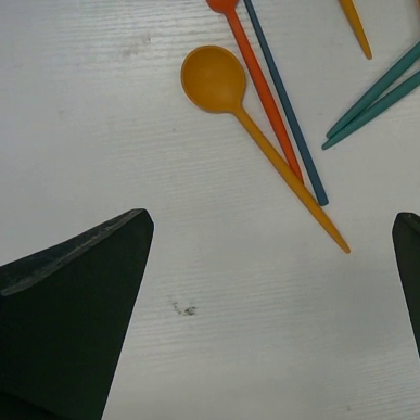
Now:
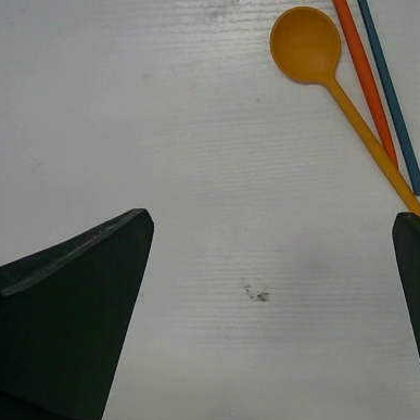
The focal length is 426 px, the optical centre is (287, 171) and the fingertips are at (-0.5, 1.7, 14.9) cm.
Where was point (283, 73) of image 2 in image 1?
[195, 104]
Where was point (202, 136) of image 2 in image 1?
[122, 165]
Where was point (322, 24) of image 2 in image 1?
[228, 60]
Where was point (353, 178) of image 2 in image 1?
[264, 195]
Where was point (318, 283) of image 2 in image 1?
[241, 293]
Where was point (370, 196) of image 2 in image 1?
[281, 210]
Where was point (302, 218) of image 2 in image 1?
[221, 234]
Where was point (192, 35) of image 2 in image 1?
[107, 72]
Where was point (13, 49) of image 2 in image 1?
out of view
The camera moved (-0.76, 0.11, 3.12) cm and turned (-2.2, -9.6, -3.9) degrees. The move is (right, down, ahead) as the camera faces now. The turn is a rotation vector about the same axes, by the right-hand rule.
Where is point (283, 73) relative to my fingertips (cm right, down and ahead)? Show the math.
In image 1: (195, 104)
Lens distortion: small
With the camera's turn undone = (195, 104) rotated by (2.2, 9.6, 3.9) degrees = (273, 85)
Shift in y = 85 − 73 = 12 px
Pixels from centre = 85 − 171 = -86 px
Depth = (focal length × move down − pixels from centre × move ahead) ÷ shift = (426 × 0.11 − (-86) × 3.12) ÷ 12 = (46.86 − (-268.32)) ÷ 12 = 315.18 ÷ 12 = 26.3 cm
Right of the camera = (x − centre x) × depth ÷ focal length = (283 − 287) × 26.3 ÷ 426 = -0.2 cm
Down from the camera = (y − centre y) × depth ÷ focal length = (73 − 171) × 26.3 ÷ 426 = -6.1 cm
From the fingertips = (right, down, depth) − fingertips = (-0.2, -6.1, 26.3) − (-0.5, 1.7, 14.9) = (0.3, -7.8, 11.4) cm
Between the fingers? no
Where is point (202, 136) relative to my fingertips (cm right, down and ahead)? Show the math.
In image 1: (122, 165)
Lens distortion: small
With the camera's turn undone = (122, 165) rotated by (2.2, 9.6, 3.9) degrees = (201, 141)
Shift in y = 141 − 136 = 5 px, too small to triangulate
Depth by eye ≈ 27.5 cm
Right of the camera = (x − centre x) × depth ÷ focal length = (202 − 287) × 27.5 ÷ 426 = -5.5 cm
Down from the camera = (y − centre y) × depth ÷ focal length = (136 − 171) × 27.5 ÷ 426 = -2.3 cm
From the fingertips = (right, down, depth) − fingertips = (-5.5, -2.3, 27.5) − (-0.5, 1.7, 14.9) = (-5.0, -4.0, 12.6) cm
Between the fingers? no
